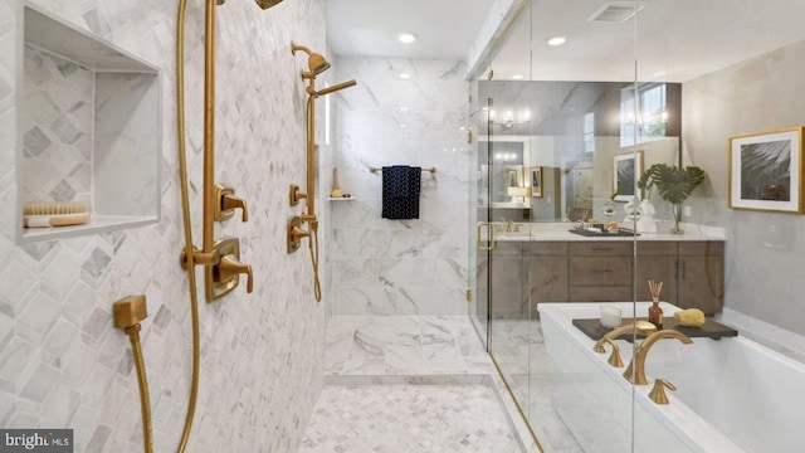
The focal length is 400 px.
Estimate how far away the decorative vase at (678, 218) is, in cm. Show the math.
Endpoints: (677, 203), (677, 234)
True size ≈ 8.2 cm
Size in the image = 234 − 203 = 31 px
Distance = focal length × true size / size in the image = 400 × 8.2 / 31 = 105.8 cm
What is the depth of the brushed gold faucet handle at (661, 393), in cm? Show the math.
Endpoints: (667, 380), (656, 403)
True size ≈ 7.3 cm
Size in the image = √((667 − 656)² + (403 − 380)²) = 25 px
Distance = focal length × true size / size in the image = 400 × 7.3 / 25 = 116.8 cm
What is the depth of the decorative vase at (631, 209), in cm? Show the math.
Endpoints: (632, 196), (631, 222)
True size ≈ 7.9 cm
Size in the image = √((632 − 631)² + (222 − 196)²) = 26 px
Distance = focal length × true size / size in the image = 400 × 7.9 / 26 = 121.5 cm
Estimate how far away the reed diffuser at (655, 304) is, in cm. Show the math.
Endpoints: (657, 282), (657, 328)
True size ≈ 13.3 cm
Size in the image = 328 − 282 = 46 px
Distance = focal length × true size / size in the image = 400 × 13.3 / 46 = 115.7 cm
